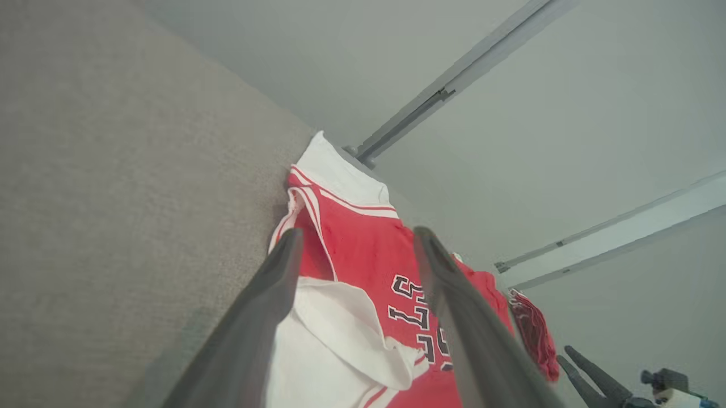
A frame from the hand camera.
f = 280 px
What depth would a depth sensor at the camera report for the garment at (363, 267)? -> Maybe 24.6 cm.
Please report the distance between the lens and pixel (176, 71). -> That's 23.5 cm.
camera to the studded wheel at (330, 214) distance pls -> I don't see a studded wheel.
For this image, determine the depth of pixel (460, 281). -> About 7.8 cm.
